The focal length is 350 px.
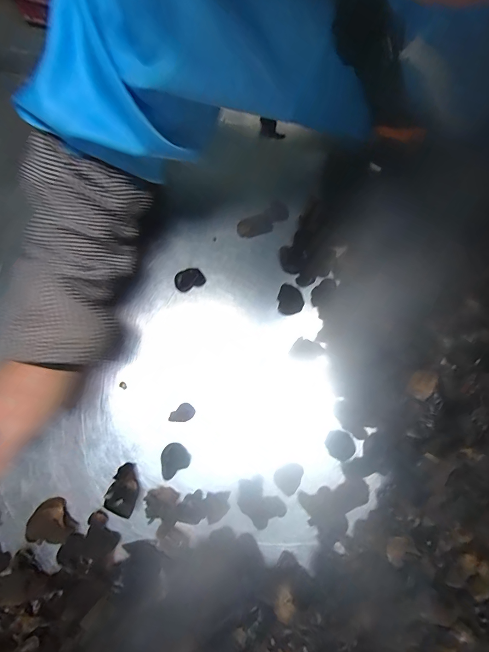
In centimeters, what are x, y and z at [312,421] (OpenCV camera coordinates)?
(8.0, 11.2, 40.7)

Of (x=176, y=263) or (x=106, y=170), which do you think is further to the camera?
(x=176, y=263)

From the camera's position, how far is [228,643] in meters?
0.327

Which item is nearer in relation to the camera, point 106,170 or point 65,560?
point 106,170

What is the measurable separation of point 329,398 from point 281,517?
0.141 metres

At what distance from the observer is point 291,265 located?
0.431 metres

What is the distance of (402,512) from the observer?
0.364 metres

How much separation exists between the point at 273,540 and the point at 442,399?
234mm

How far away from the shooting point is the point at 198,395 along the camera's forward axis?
420 millimetres

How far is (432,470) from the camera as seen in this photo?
0.341 meters

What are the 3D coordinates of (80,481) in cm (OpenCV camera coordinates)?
(-18.3, 17.4, 39.0)

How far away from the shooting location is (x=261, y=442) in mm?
408

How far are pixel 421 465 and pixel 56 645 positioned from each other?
0.388 meters

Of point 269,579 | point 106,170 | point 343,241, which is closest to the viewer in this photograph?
point 106,170

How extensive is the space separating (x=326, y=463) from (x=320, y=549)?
0.289 feet

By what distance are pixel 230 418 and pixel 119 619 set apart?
21.6 centimetres

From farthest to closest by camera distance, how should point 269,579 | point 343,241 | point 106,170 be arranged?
point 343,241
point 269,579
point 106,170

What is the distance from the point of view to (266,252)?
0.435m

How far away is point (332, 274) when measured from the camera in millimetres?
423

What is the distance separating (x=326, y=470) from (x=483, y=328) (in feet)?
0.725

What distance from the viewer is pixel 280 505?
38.6cm

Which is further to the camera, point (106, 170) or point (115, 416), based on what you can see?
point (115, 416)

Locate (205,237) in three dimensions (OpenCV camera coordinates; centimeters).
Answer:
(-4.9, -11.1, 43.7)
